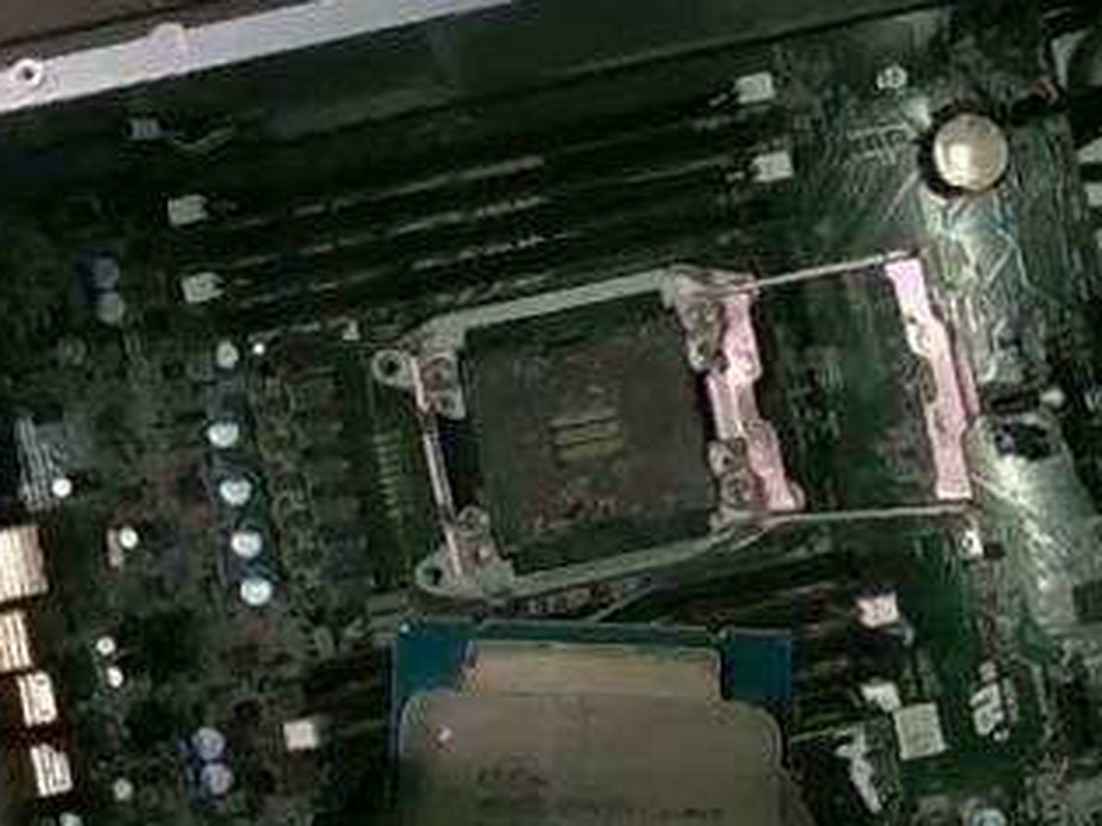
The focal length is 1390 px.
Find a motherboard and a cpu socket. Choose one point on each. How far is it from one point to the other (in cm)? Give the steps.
Motherboard: pixel (725, 337), depth: about 35.9 cm
Cpu socket: pixel (599, 439), depth: about 36.3 cm
Offset in the image plane: about 4.2 cm
Depth offset = 36.3 - 35.9 = 0.4 cm
Total distance = sqrt(offset in the image plane^2 + depth offset^2) = sqrt(4.2^2 + 0.4^2) = 4.2 cm
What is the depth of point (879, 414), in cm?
36.6
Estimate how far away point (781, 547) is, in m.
0.364
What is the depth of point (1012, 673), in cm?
36.3
